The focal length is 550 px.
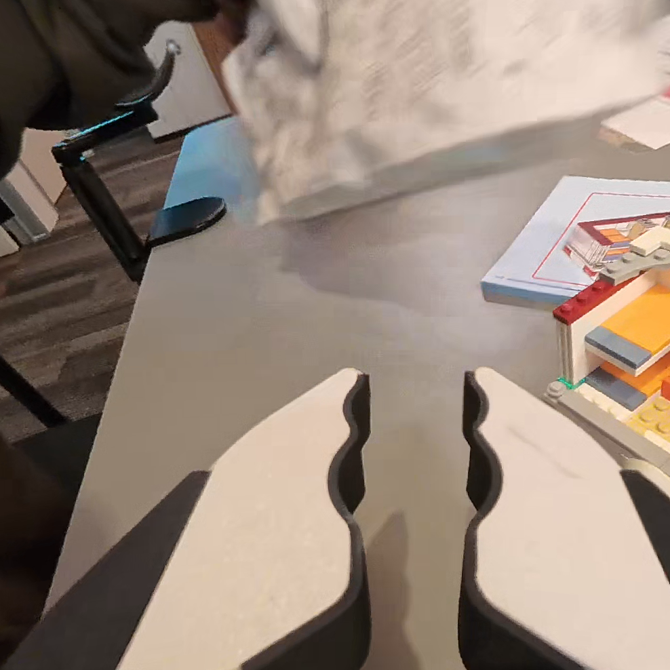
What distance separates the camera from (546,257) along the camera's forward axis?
0.315 metres

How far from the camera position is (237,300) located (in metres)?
0.398

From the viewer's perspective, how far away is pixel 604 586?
6.4 centimetres

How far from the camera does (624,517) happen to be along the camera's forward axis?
0.075 m

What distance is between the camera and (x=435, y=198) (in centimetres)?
42.0

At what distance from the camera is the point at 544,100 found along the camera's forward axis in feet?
0.654

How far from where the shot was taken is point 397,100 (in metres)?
0.244

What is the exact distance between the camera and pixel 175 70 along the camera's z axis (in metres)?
3.681

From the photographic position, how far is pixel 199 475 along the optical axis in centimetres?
9.6
